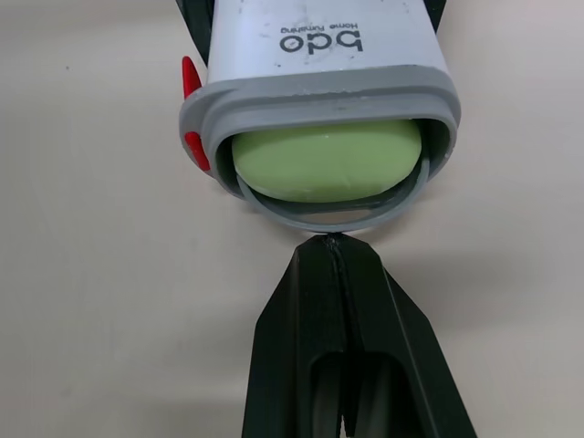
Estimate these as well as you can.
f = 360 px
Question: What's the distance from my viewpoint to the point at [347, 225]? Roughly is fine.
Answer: Approximately 9 cm.

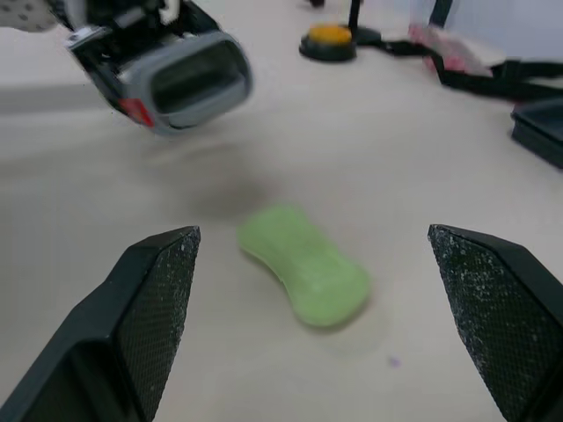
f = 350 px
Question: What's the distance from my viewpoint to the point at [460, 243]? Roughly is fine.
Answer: Approximately 9 cm.

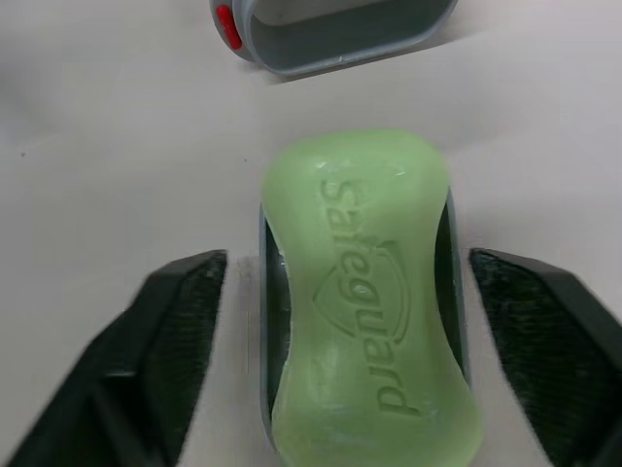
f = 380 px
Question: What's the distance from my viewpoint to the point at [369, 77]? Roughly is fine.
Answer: Approximately 13 cm.

